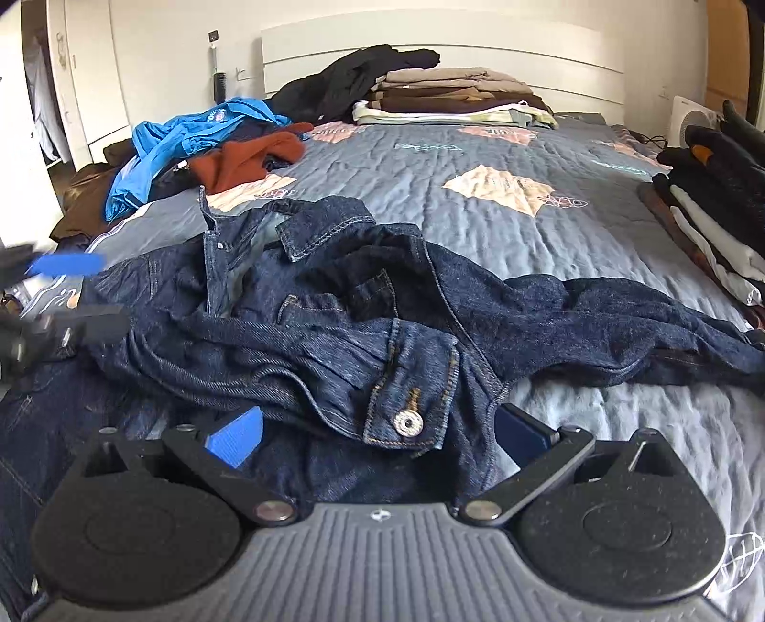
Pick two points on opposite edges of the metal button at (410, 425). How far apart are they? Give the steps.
Physical size ≈ 1.8 cm
Endpoints: (398, 413), (419, 434)
Size in the image = sqrt((419 - 398)^2 + (434 - 413)^2) = 30 px
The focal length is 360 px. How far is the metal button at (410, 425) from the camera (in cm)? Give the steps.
Depth = focal length * physical size / size in the image = 360 * 1.8 / 30 = 21.6 cm
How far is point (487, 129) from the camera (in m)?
0.953
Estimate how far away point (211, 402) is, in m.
0.213
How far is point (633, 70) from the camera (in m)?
0.979
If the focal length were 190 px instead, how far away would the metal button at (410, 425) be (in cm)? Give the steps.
Depth = focal length * physical size / size in the image = 190 * 1.8 / 30 = 11.4 cm
